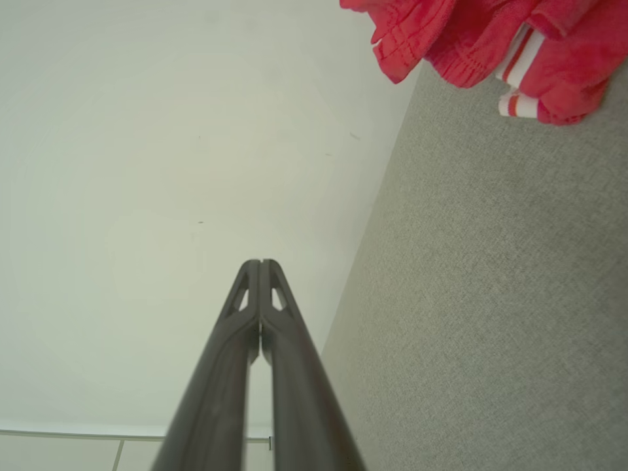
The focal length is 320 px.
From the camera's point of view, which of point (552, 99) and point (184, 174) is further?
point (184, 174)

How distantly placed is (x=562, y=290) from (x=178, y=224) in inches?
21.54

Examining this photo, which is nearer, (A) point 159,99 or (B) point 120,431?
(A) point 159,99

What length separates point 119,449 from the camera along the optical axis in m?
0.869

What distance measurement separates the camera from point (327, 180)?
54.3cm

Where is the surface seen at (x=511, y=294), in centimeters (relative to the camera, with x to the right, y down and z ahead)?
(10.5, 3.2, 18.2)

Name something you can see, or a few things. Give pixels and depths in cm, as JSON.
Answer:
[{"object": "red garment", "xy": [507, 38], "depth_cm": 15.4}]

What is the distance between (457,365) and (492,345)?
0.113 ft

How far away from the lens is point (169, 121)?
0.468 m

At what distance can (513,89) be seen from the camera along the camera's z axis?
0.176 m

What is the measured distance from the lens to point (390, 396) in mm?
293

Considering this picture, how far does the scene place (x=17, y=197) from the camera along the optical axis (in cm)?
49.7

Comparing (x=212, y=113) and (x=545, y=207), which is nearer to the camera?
(x=545, y=207)

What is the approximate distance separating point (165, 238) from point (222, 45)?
33.7cm

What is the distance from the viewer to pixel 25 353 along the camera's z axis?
69.6cm

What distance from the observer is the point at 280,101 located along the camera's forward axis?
18.51 inches

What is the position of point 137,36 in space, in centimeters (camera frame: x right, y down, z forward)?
(-23.4, -26.5, 40.8)

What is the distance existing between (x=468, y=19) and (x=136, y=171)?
19.80 inches
